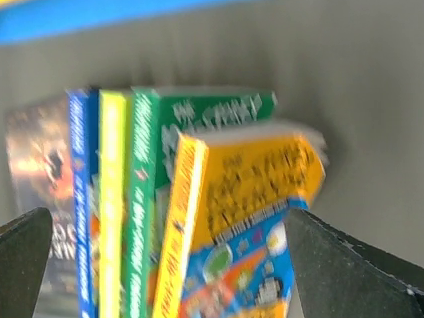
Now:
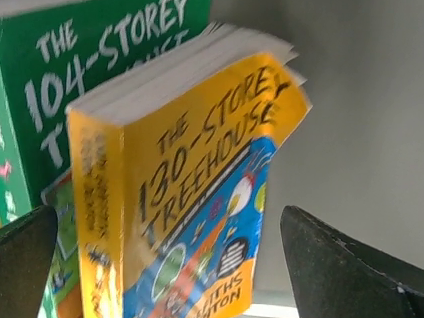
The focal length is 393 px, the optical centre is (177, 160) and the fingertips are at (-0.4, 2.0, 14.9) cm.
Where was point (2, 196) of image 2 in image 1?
[134, 193]
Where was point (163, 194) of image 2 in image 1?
[222, 198]
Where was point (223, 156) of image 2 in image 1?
[266, 197]
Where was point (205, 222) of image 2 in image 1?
[247, 241]
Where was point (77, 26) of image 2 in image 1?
[193, 104]
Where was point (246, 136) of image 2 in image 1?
[285, 191]
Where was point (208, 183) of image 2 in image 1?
[252, 210]
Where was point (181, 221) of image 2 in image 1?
[230, 226]
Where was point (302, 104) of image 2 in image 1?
[320, 173]
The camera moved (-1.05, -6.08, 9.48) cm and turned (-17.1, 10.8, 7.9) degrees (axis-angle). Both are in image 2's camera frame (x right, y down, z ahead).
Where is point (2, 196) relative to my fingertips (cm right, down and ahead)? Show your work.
Same point in image 1: (134, 193)
Lens distortion: small
Corrected for the turn = (134, 193) rotated by (17.1, -10.8, -7.9) degrees = (52, 85)
Parallax in y = 85 - 196 = -111 px
Pixels from centre = 85 - 160 = -75 px
Depth = (focal length × move down - pixels from centre × move ahead) / parallax = (393 × (-6.08) - (-75) × 9.48) / (-111) = (-2389.44 - (-711)) / (-111) = -1678.44 / (-111) = 15.1 cm
Right of the camera = (x - centre x) × depth / focal length = (2 - 177) × 15.1 / 393 = -6.7 cm
Down from the camera = (y - centre y) × depth / focal length = (196 - 160) × 15.1 / 393 = 1.4 cm
From the fingertips = (right, down, depth) - fingertips = (-6.7, 1.4, 15.1) - (-0.4, 2.0, 14.9) = (-6.3, -0.6, 0.2) cm
If I closed now, would that point be between the fingertips? no
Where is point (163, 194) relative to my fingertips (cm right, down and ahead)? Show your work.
Same point in image 1: (222, 198)
Lens distortion: small
Corrected for the turn = (222, 198) rotated by (17.1, -10.8, -7.9) degrees = (144, 78)
Parallax in y = 78 - 194 = -116 px
Pixels from centre = 78 - 160 = -82 px
Depth = (focal length × move down - pixels from centre × move ahead) / parallax = (393 × (-6.08) - (-82) × 9.48) / (-116) = (-2389.44 - (-777.36)) / (-116) = -1612.08 / (-116) = 13.9 cm
Right of the camera = (x - centre x) × depth / focal length = (163 - 177) × 13.9 / 393 = -0.5 cm
Down from the camera = (y - centre y) × depth / focal length = (194 - 160) × 13.9 / 393 = 1.2 cm
From the fingertips = (right, down, depth) - fingertips = (-0.5, 1.2, 13.9) - (-0.4, 2.0, 14.9) = (-0.1, -0.8, -1.0) cm
If I closed now, would that point be between the fingertips? maybe
